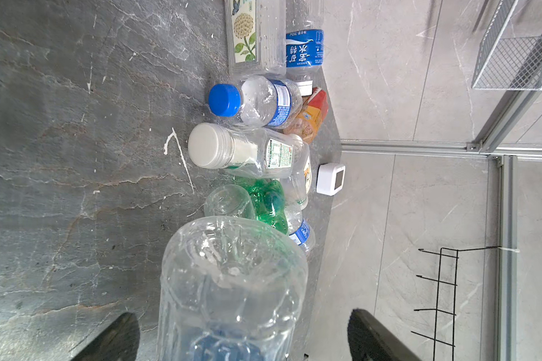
end effector lateral offset to the green bottle (m; use signs: + is right):
0.031
side offset from the fingertips to the blue label @ (304, 41) (m; use signs: + is right):
0.094
vertical aim offset for the blue label @ (304, 41), gripper frame (m; use signs: + is up):
0.108
the green bottle approach-axis distance ahead of gripper (m):
0.227
